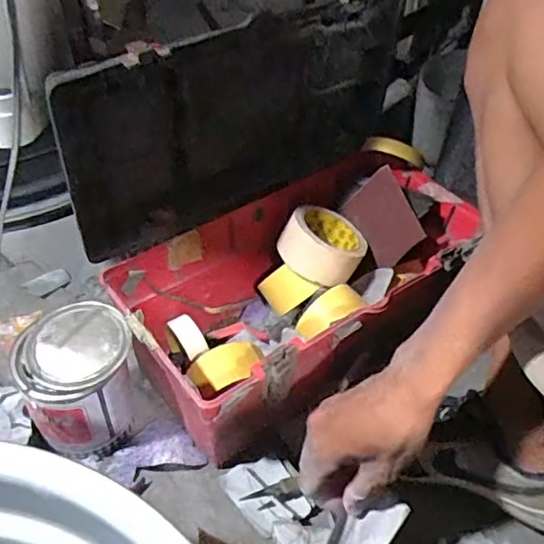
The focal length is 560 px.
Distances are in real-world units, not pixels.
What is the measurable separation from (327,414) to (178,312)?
10.56 inches

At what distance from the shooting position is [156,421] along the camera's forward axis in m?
0.62

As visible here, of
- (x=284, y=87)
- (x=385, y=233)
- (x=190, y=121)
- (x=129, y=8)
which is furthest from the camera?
(x=385, y=233)

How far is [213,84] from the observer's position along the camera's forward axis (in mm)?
539

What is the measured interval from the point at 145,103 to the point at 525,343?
375mm

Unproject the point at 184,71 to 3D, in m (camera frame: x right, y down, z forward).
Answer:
(-0.077, -0.178, 0.499)

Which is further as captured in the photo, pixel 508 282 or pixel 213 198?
pixel 213 198

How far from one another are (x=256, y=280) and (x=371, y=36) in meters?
0.32

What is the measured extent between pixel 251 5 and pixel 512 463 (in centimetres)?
93.2

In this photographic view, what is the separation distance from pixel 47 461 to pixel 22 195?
549mm

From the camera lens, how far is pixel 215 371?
0.57 m

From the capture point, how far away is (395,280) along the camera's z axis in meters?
0.68

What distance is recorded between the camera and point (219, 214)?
658 mm

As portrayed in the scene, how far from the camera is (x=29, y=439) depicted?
1.813 ft

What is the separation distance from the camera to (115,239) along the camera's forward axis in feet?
1.90

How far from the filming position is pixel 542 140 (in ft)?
1.45

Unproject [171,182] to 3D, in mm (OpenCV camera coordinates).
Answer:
(-105, -94, 587)

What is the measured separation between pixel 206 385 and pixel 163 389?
0.282 feet

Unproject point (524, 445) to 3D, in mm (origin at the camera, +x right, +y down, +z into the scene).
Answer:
(230, 158, 513)

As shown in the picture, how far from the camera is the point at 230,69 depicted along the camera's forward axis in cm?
54.1

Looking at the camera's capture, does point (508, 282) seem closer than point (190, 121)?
Yes

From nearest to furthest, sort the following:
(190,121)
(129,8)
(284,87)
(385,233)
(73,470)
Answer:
(73,470)
(129,8)
(190,121)
(284,87)
(385,233)

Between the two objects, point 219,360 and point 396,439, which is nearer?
point 396,439
